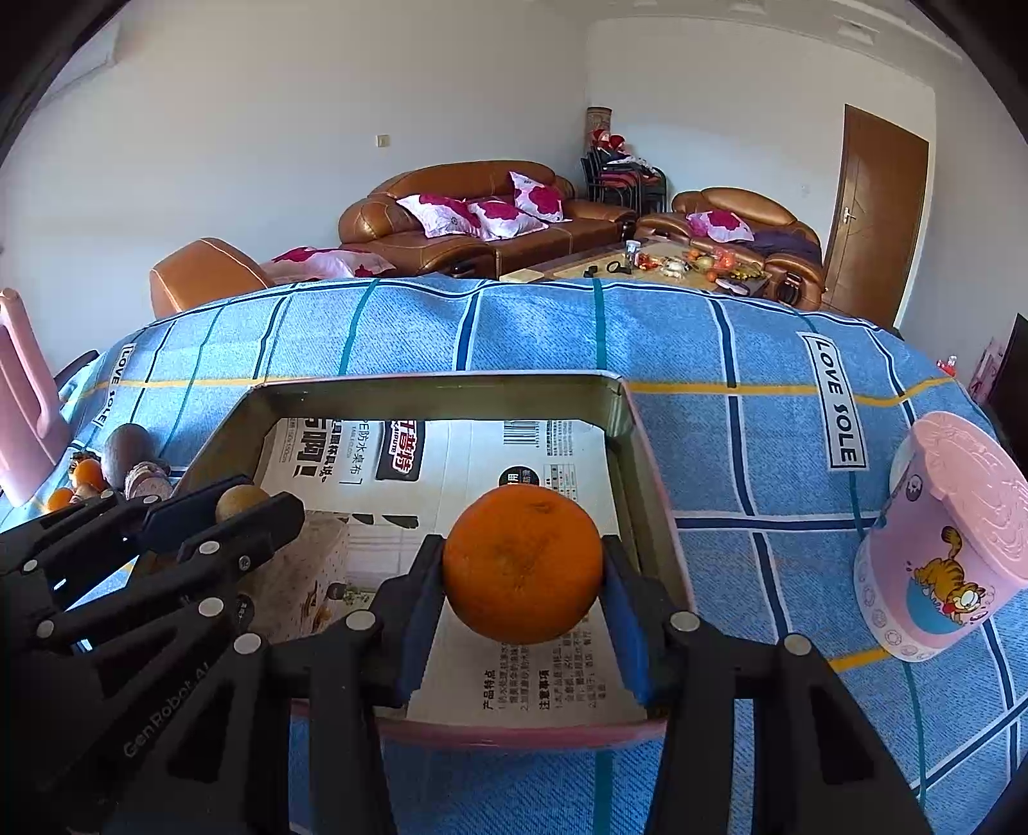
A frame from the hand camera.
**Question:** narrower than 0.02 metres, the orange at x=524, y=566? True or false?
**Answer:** false

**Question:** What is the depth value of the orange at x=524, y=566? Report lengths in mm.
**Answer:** 94 millimetres

